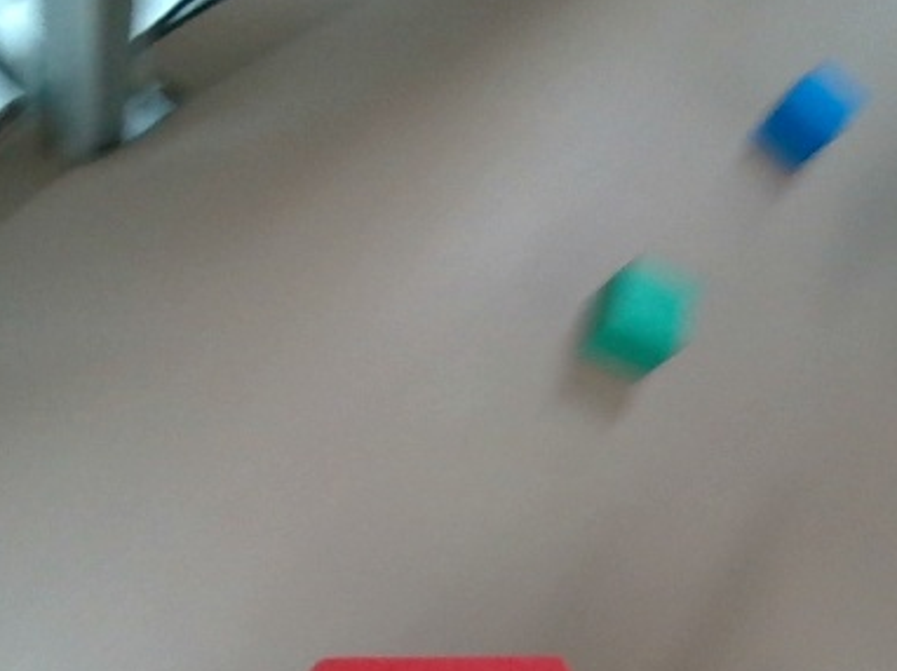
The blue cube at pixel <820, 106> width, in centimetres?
5.3 cm

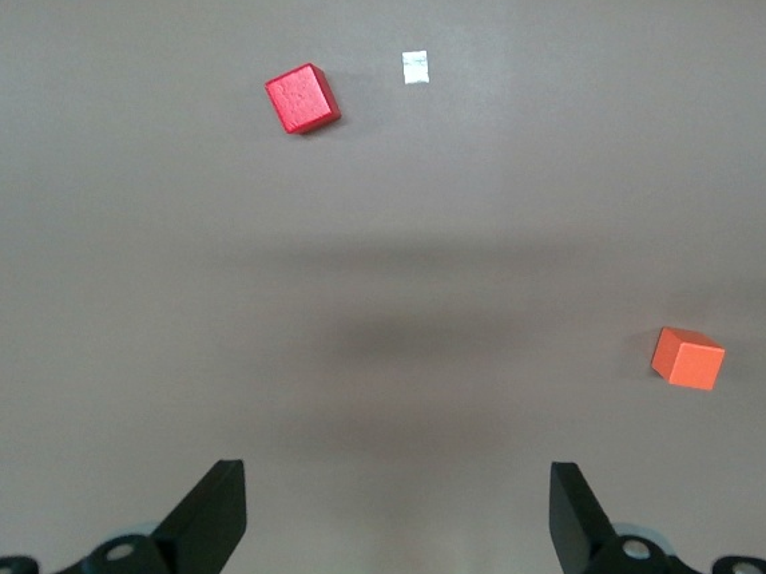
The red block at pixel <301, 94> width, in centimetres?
5.4 cm

